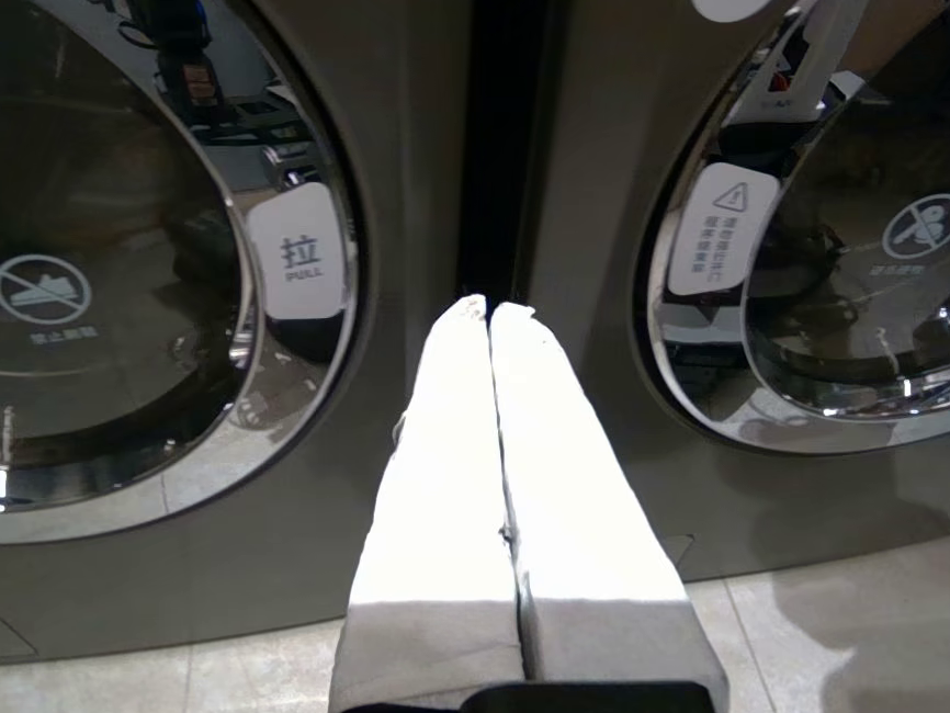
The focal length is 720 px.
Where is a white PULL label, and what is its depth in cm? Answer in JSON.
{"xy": [735, 192], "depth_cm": 43.8}
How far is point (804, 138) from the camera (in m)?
0.42
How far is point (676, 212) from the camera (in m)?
0.45
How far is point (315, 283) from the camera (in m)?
0.46
